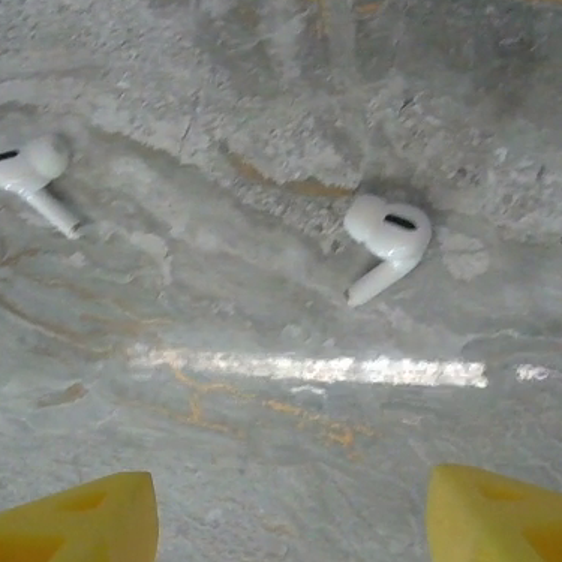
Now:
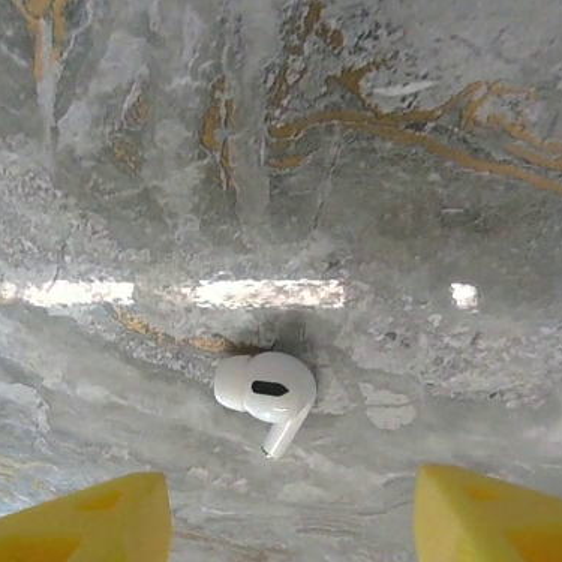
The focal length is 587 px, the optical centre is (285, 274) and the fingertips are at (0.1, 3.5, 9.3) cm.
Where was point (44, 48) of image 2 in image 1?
out of view
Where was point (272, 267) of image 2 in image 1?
[357, 107]
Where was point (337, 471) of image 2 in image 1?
[418, 330]
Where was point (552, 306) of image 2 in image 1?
out of view
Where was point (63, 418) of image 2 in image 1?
[183, 270]
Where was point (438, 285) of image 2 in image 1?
[501, 117]
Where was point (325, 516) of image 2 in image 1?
[408, 387]
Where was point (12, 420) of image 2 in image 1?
[144, 272]
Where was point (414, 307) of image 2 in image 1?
[481, 142]
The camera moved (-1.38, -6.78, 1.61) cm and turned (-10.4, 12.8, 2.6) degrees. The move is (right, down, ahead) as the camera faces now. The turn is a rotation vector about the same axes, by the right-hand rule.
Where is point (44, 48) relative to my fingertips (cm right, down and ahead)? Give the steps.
Same point in image 1: out of view, so can't triangulate
Depth ≈ 10.3 cm
Right of the camera = (x - centre x) × depth / focal length = (44 - 285) × 10.3 / 587 = -4.2 cm
Down from the camera = (y - centre y) × depth / focal length = (48 - 274) × 10.3 / 587 = -4.0 cm
Offset = (right, down, depth) - fingertips = (-4.2, -4.0, 10.3) - (0.1, 3.5, 9.3) = (-4.3, -7.5, 1.0) cm
Between the fingers? no
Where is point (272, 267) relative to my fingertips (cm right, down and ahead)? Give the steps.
Same point in image 1: (357, 107)
Lens distortion: small
Corrected for the turn = (357, 107) rotated by (10.4, -12.8, -2.6) degrees = (215, -16)
Parallax in y = -16 - 267 = -283 px
Pixels from centre = -16 - 274 = -290 px
Depth = (focal length × move down - pixels from centre × move ahead) / parallax = (587 × (-6.78) - (-290) × 1.61) / (-283) = (-3979.86 - (-466.9)) / (-283) = -3512.96 / (-283) = 12.4 cm
Right of the camera = (x - centre x) × depth / focal length = (272 - 285) × 12.4 / 587 = -0.3 cm
Down from the camera = (y - centre y) × depth / focal length = (267 - 274) × 12.4 / 587 = -0.1 cm
Offset = (right, down, depth) - fingertips = (-0.3, -0.1, 12.4) - (0.1, 3.5, 9.3) = (-0.4, -3.6, 3.1) cm
Between the fingers? no
